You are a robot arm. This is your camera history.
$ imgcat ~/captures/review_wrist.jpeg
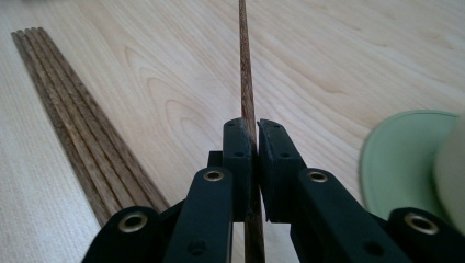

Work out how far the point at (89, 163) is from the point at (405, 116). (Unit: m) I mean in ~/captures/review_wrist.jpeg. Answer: 0.24
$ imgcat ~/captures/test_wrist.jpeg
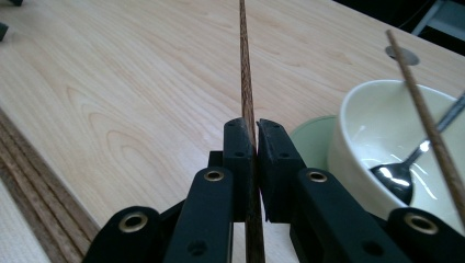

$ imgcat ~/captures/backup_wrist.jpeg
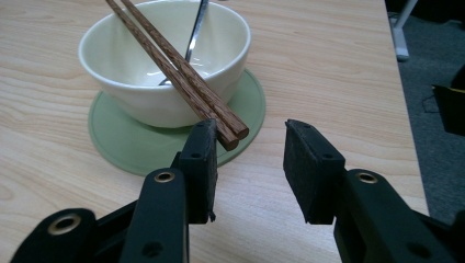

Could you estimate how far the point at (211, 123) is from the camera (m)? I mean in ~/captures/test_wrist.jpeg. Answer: 0.23
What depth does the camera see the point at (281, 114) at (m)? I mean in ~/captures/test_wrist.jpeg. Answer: 0.25
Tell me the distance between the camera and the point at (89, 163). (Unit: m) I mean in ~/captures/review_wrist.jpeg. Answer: 0.15
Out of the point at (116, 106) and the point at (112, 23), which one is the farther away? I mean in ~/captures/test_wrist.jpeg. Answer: point at (112, 23)
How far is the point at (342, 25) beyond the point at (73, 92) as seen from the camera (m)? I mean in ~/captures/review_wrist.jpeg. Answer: 0.08
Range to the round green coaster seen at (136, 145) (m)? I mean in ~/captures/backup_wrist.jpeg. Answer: 0.19
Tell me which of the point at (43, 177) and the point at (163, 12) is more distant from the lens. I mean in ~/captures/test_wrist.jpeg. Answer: point at (163, 12)
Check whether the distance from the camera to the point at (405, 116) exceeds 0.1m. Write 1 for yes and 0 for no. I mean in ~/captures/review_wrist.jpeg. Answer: 1
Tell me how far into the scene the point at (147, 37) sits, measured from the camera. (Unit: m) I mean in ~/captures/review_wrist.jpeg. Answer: 0.23
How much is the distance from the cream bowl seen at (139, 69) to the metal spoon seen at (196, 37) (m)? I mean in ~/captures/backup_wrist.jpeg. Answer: 0.06
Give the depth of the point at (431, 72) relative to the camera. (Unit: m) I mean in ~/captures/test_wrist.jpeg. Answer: 0.33
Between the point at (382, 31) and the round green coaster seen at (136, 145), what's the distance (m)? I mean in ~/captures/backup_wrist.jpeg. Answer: 0.34
